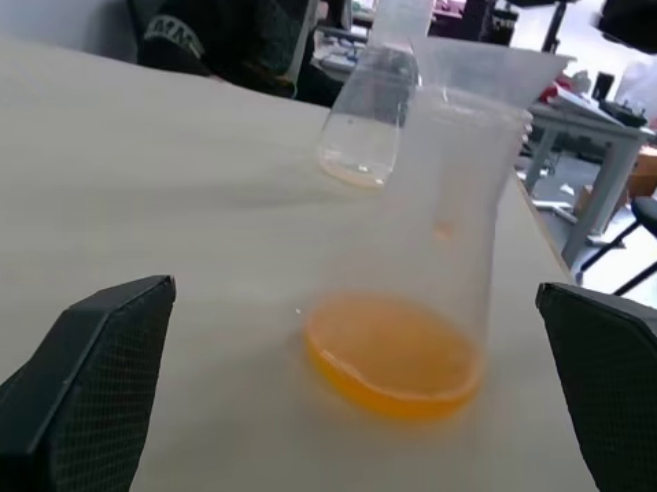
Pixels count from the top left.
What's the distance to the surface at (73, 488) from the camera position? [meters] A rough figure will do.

Estimated at 0.06 m.

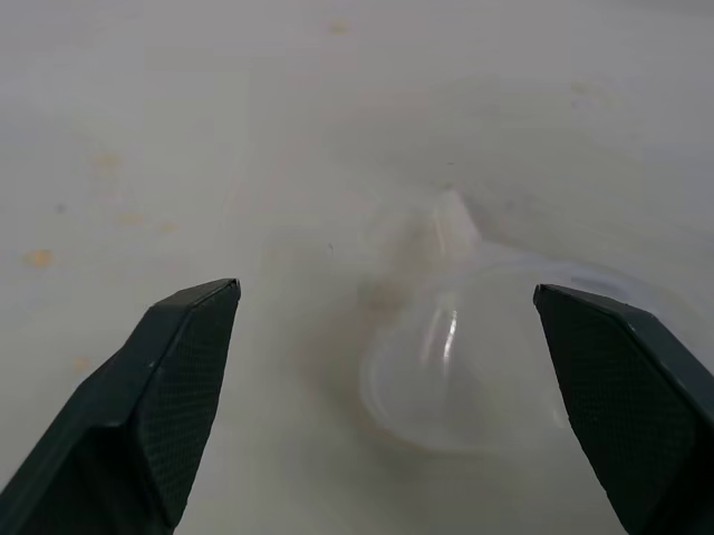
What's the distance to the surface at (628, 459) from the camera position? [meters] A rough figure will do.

Estimated at 0.07 m.

